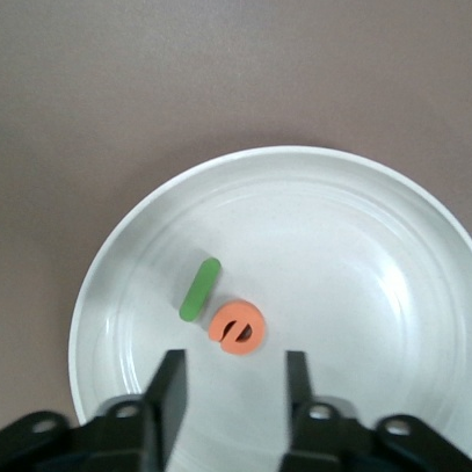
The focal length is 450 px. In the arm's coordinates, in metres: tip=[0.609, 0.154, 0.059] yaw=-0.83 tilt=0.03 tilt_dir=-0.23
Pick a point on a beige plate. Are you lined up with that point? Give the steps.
Beige plate: at (380, 283)
Spot straight below the gripper: (241, 328)
Error right in the picture: about 0.068 m
Error up in the picture: about 0.020 m
Picture right, in the arm's axes = (cos(yaw), sin(yaw)) = (cos(-0.83), sin(-0.83)) = (0.675, -0.738)
Picture up, in the arm's axes = (-sin(yaw), cos(yaw)) = (0.738, 0.675)
Move = error right * picture right + error up * picture up = 0.068 * (0.675, -0.738) + 0.020 * (0.738, 0.675) = (0.061, -0.037) m
Goal = tip + move = (0.609, 0.154) + (0.061, -0.037) = (0.670, 0.117) m
Length of the move = sqrt(0.061^2 + (-0.037)^2) = 0.071 m
Lined up (within 0.02 m)? 0.071 >= 0.02, so no
